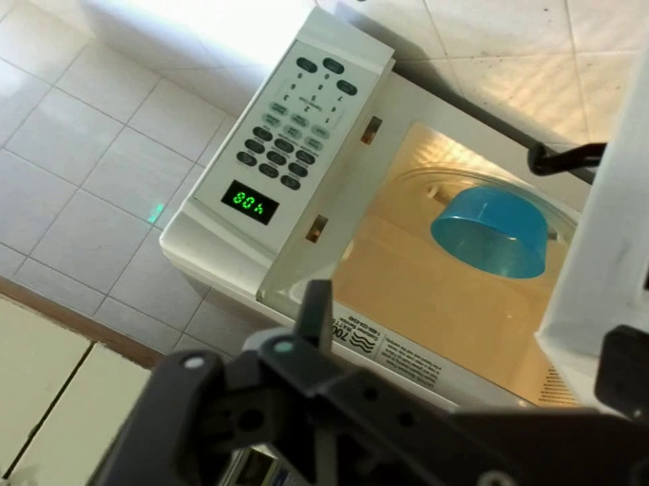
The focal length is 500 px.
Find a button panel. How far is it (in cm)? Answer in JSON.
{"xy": [291, 125], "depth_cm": 39.1}
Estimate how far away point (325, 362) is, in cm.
10.8
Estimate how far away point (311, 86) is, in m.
0.404
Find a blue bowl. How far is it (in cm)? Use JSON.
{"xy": [494, 232], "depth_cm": 46.7}
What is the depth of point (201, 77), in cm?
69.0
